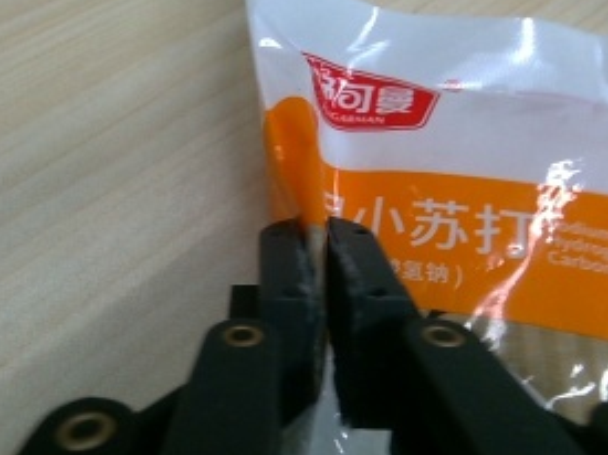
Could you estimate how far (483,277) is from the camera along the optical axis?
122mm

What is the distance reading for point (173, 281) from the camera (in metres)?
0.121

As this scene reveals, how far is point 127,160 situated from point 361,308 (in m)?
0.083

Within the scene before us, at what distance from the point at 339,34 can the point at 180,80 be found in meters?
0.051

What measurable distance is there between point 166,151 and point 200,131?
11 mm

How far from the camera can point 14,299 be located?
0.111 m

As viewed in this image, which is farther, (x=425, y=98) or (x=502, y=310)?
(x=425, y=98)

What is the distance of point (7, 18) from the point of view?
5.40 inches

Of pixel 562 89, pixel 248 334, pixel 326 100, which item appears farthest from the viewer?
pixel 562 89

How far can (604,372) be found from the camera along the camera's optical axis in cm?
11.6

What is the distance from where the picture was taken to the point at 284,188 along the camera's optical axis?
10.7cm

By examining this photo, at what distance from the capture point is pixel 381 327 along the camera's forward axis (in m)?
0.079

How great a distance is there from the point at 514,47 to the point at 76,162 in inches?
5.66

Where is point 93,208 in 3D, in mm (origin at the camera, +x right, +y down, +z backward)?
(-55, -5, -123)

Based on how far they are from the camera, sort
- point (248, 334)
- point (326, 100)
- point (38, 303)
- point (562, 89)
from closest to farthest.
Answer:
1. point (248, 334)
2. point (38, 303)
3. point (326, 100)
4. point (562, 89)

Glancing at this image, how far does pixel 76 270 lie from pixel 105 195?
0.070 feet

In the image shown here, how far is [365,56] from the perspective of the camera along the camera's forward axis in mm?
151

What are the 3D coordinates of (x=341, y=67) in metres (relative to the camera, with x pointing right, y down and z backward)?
(0.011, -0.048, -0.145)

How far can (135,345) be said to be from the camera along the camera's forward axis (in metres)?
0.114

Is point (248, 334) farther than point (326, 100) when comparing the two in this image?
No

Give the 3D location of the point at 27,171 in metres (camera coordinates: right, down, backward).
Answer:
(-0.074, -0.015, -0.123)

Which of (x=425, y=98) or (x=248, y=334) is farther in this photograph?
(x=425, y=98)

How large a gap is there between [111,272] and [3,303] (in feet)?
0.086
